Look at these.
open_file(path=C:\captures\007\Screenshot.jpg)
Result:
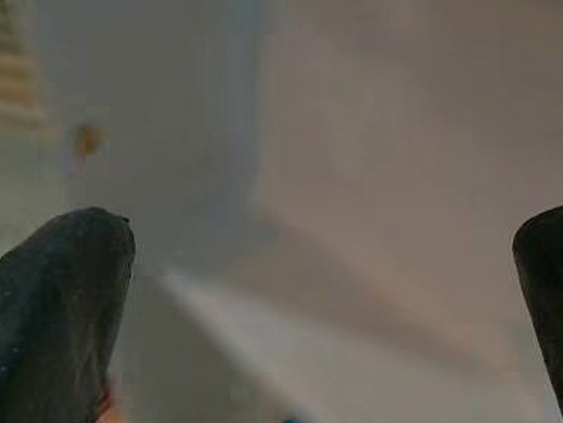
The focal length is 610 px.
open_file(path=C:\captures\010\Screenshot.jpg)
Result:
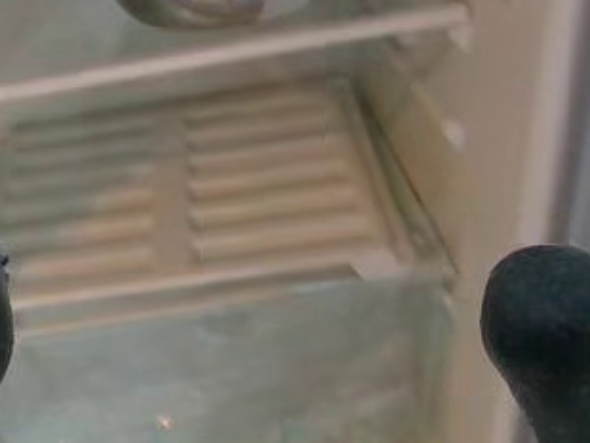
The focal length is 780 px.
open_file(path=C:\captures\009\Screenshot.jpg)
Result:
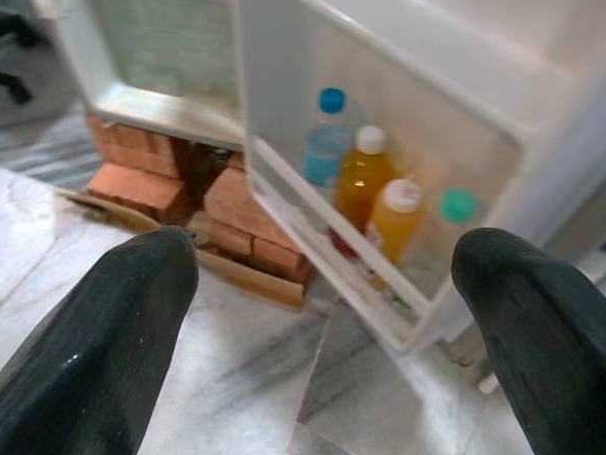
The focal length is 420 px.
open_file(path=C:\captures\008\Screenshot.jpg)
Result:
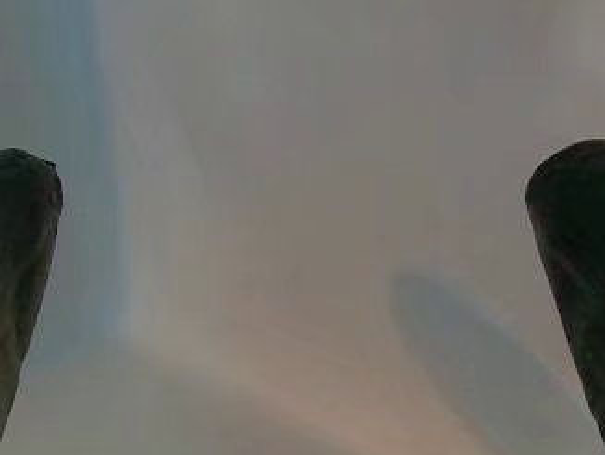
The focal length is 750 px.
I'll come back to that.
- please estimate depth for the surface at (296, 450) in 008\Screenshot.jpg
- 21.3 cm from the camera.
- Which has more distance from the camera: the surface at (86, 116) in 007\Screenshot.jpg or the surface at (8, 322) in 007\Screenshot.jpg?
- The surface at (86, 116) in 007\Screenshot.jpg, I'd say.
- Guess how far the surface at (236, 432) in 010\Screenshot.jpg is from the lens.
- It's roughly 62.6 cm from the lens.
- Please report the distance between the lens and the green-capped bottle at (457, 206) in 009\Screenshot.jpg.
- 40.1 cm from the camera.
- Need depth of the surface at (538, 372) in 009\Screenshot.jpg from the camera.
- Around 7.2 cm.
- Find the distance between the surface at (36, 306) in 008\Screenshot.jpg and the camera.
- The camera is 8.9 cm from the surface at (36, 306) in 008\Screenshot.jpg.
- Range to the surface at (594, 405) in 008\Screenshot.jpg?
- Estimated at 9.0 cm.
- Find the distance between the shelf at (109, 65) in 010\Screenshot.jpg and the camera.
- Around 43.0 cm.
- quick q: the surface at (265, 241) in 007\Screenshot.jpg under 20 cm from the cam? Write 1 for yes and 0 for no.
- 0
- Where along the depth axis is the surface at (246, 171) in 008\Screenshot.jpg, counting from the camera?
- Roughly 18.5 cm from the viewpoint.
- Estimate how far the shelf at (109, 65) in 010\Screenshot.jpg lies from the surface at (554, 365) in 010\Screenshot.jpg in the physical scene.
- 37.9 cm
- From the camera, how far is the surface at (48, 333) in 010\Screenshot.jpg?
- Depth: 51.9 cm.
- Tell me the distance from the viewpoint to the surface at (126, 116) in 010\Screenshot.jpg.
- 69.4 cm.
